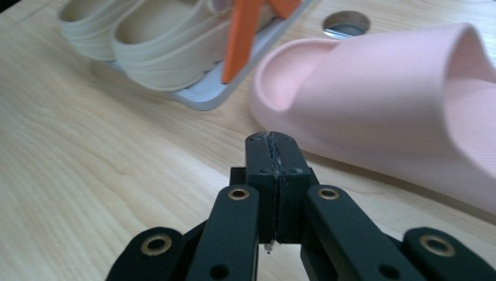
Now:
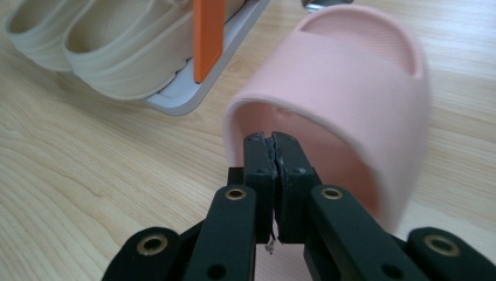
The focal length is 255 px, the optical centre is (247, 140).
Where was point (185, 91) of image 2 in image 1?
[211, 90]
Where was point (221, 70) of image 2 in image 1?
[245, 76]
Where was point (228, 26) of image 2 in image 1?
[257, 37]
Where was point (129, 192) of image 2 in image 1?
[150, 173]
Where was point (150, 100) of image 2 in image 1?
[179, 93]
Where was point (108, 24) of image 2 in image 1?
[150, 22]
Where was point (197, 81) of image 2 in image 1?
[224, 82]
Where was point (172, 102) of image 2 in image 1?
[199, 98]
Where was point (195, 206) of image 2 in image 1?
[212, 191]
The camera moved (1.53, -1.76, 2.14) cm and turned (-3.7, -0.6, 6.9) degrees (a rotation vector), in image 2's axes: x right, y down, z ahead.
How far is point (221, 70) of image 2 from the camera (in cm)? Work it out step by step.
Match in image 1: (245, 76)
Lens distortion: small
Corrected for the turn = (245, 76) rotated by (3.7, 0.6, -6.9) degrees = (239, 59)
Disparity in x = 239 - 221 = 18 px
Pixels from centre = 239 - 247 = -8 px
Depth = (focal length * move right - pixels from centre * move ahead) / disparity = (255 * 1.53 - (-8) * 2.14) / 18 = (390.15 - (-17.12)) / 18 = 407.27 / 18 = 22.6 cm
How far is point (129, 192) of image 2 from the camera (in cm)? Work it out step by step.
Match in image 1: (150, 173)
Lens distortion: small
Corrected for the turn = (150, 173) rotated by (3.7, 0.6, -6.9) degrees = (157, 167)
Disparity in x = 157 - 129 = 28 px
Pixels from centre = 157 - 247 = -90 px
Depth = (focal length * move right - pixels from centre * move ahead) / disparity = (255 * 1.53 - (-90) * 2.14) / 28 = (390.15 - (-192.6)) / 28 = 582.75 / 28 = 20.8 cm
